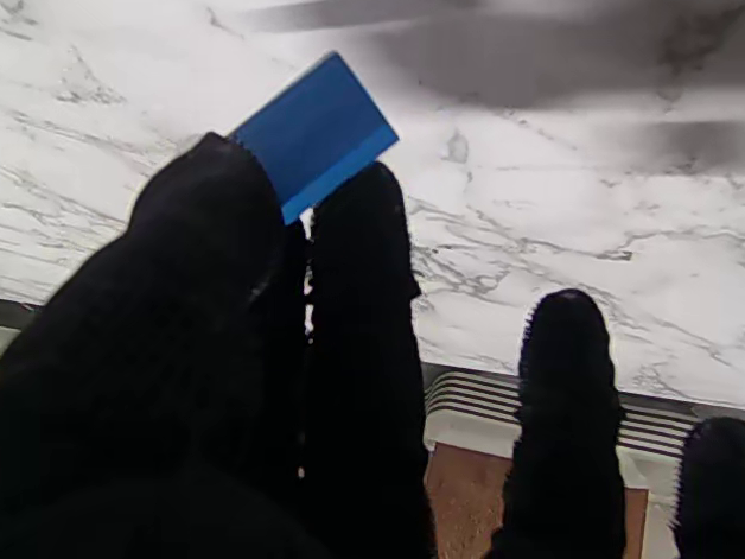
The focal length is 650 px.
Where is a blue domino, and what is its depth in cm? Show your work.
Position in the image: (319, 132)
Endpoints: (279, 94), (345, 181)
Span in pixels = √((345 - 279)² + (181 - 94)²) = 109 px
Physical span ≈ 2.1 cm
Distance = focal length · physical span / span in pixels = 650 · 2.1 / 109 = 12.5 cm
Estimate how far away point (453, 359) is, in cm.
46.6
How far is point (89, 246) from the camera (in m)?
0.362
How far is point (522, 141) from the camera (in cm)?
15.4
